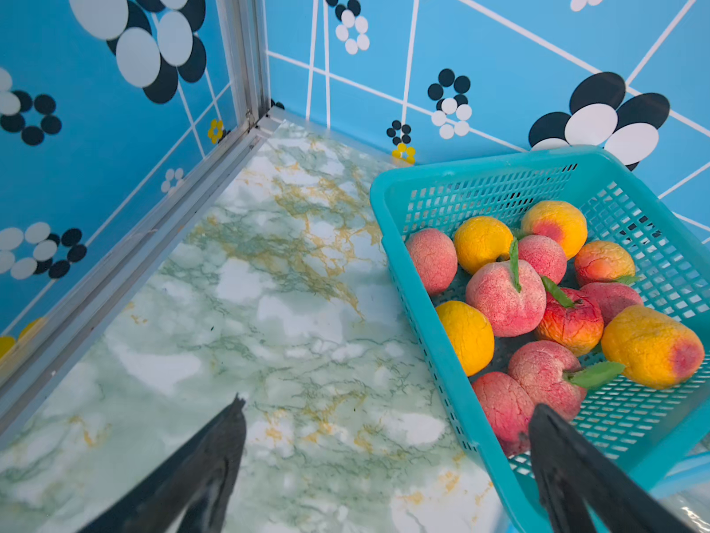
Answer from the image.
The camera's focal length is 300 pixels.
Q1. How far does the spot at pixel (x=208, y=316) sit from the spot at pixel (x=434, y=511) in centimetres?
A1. About 24.5 centimeters.

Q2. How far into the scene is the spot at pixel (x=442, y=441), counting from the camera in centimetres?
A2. About 26.3 centimeters.

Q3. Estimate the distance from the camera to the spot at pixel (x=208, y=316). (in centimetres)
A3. About 28.8 centimeters.

